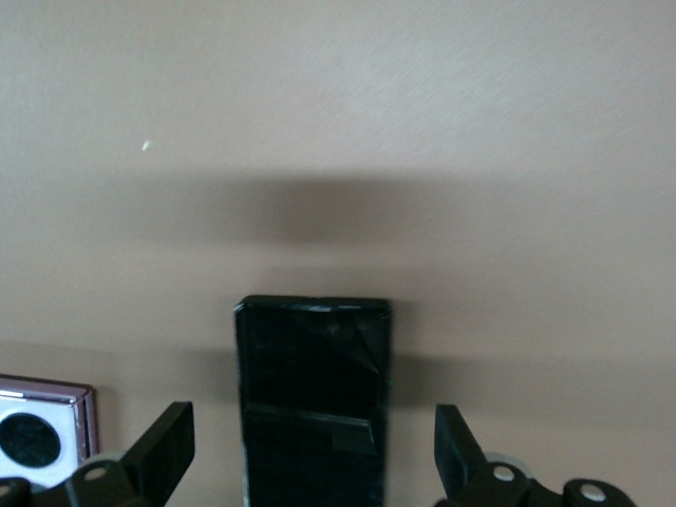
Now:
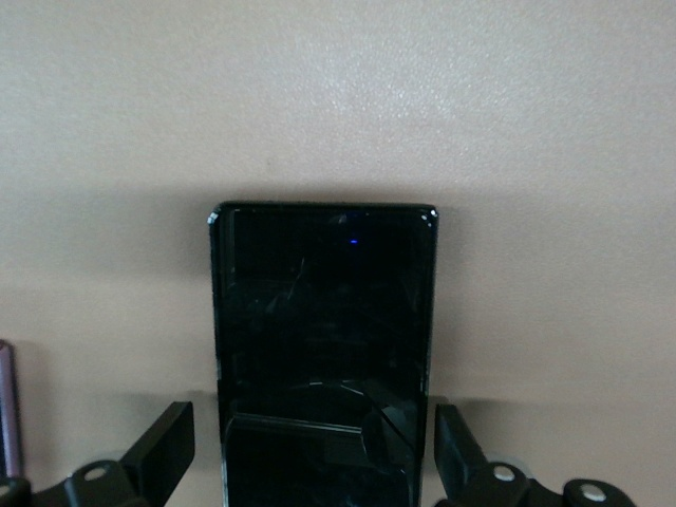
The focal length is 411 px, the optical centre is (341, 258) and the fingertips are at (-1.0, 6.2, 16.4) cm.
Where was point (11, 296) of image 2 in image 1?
[94, 356]
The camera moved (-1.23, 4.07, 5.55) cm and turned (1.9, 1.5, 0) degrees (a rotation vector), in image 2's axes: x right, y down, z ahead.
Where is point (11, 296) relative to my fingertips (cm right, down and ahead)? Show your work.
In image 1: (94, 356)
Lens distortion: small
Corrected for the turn = (94, 356) rotated by (-1.9, -1.5, 0) degrees = (77, 372)
Parallax in y = 372 - 296 = 76 px
Pixels from centre = 372 - 258 = 114 px
Depth = (focal length × move down - pixels from centre × move ahead) / parallax = (411 × 4.07 - 114 × 5.55) / 76 = (1672.77 - 632.7) / 76 = 1040.07 / 76 = 13.7 cm
Right of the camera ≈ -11.2 cm
Down from the camera ≈ 1.3 cm
From the fingertips = (right, down, depth) - fingertips = (-11.2, 1.3, 13.7) - (-1.0, 6.2, 16.4) = (-10.2, -4.9, -2.7) cm
Between the fingers? no
